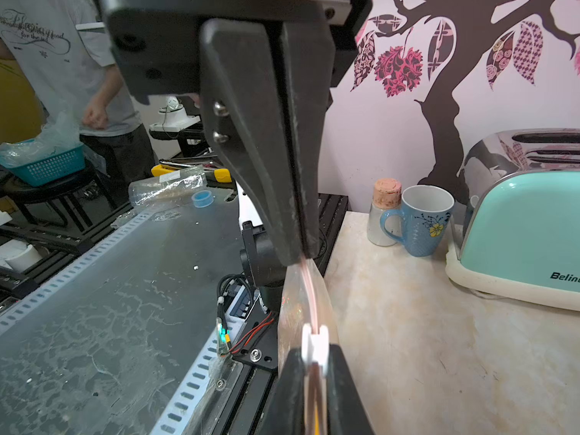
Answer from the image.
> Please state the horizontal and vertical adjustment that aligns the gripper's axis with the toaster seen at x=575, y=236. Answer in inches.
12 in to the right and 3 in down.
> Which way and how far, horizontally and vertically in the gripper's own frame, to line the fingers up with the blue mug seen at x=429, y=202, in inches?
8 in to the right and 4 in down.
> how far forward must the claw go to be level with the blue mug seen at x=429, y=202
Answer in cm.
35 cm.
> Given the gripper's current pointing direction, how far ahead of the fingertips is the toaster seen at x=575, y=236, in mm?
212 mm.
